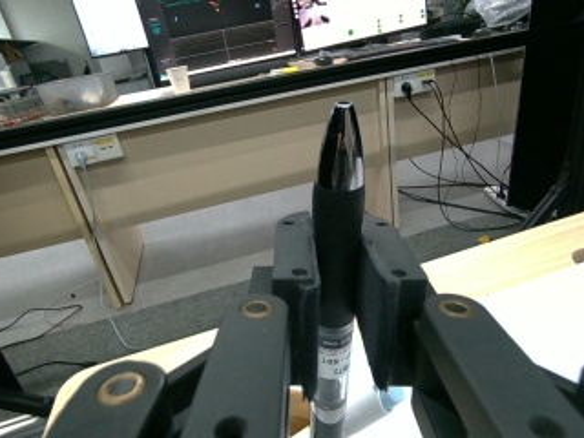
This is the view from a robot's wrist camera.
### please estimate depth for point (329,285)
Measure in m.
0.10 m.

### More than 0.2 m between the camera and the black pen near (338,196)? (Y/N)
N.

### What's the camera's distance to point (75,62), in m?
4.02 m.

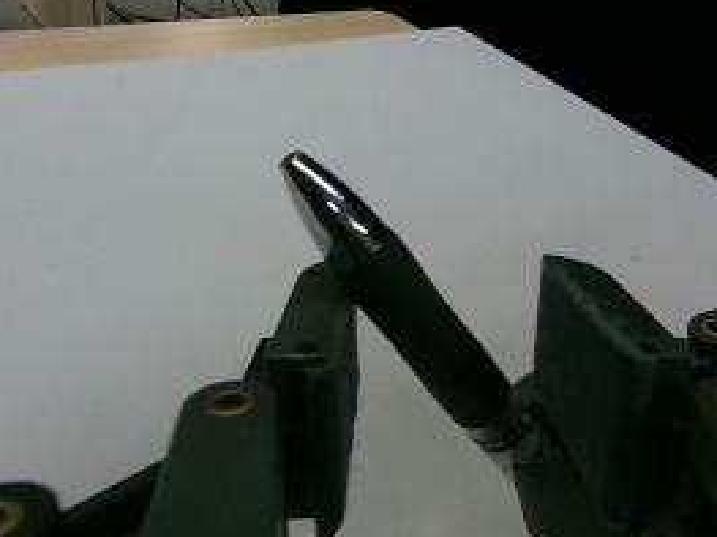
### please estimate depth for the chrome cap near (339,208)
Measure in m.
0.08 m.

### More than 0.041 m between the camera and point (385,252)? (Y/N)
Y.

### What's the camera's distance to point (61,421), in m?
0.19 m.

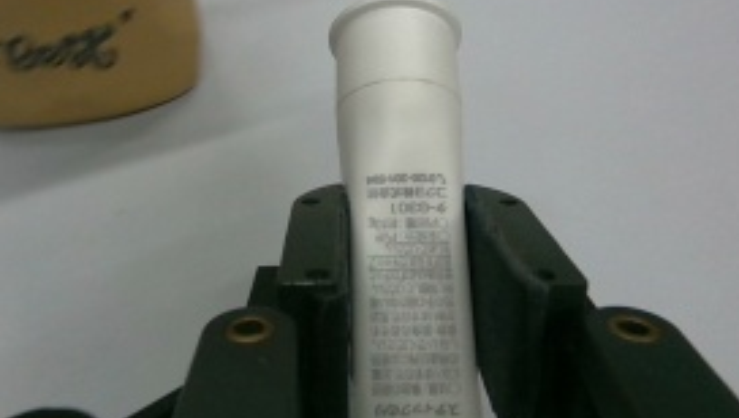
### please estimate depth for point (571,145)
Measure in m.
0.19 m.

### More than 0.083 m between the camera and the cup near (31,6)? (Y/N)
Y.

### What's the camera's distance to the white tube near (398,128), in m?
0.09 m.

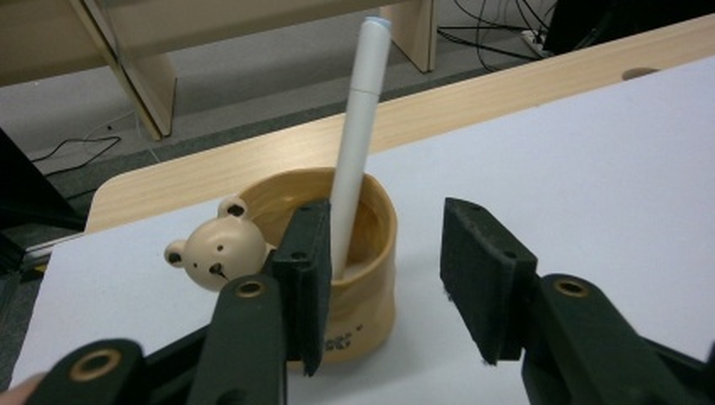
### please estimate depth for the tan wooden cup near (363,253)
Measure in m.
0.21 m.

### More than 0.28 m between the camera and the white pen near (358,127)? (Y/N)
N.

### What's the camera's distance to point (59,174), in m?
1.44 m.

